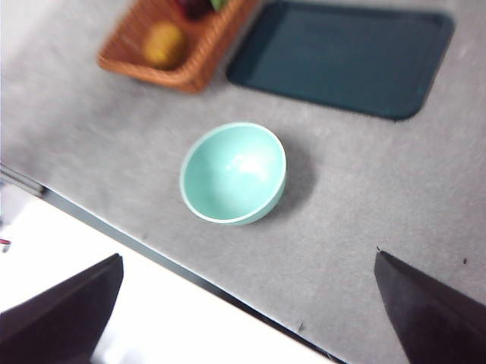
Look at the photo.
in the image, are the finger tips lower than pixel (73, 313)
no

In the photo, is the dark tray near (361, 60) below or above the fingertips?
above

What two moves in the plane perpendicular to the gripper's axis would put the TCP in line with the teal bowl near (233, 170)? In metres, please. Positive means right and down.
(-0.020, +0.066)

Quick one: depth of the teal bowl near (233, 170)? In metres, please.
0.417

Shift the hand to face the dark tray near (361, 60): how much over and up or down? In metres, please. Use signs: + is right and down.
(+0.143, -0.057)

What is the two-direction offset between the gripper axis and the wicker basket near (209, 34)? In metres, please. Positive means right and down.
(-0.052, -0.089)

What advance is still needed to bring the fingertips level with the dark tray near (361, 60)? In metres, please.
0.358

